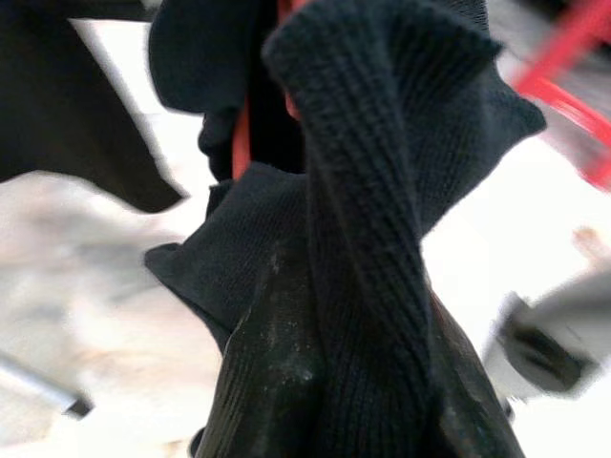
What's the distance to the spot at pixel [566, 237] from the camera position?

roughly 89 cm

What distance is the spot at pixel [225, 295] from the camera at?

roughly 10 cm

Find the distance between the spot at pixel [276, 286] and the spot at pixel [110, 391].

roughly 71 cm

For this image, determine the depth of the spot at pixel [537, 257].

roughly 86 cm

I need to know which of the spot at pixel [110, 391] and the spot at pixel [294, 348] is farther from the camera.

the spot at pixel [110, 391]

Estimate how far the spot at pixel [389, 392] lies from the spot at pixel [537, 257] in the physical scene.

roughly 96 cm

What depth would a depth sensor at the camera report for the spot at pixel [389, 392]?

roughly 5 cm

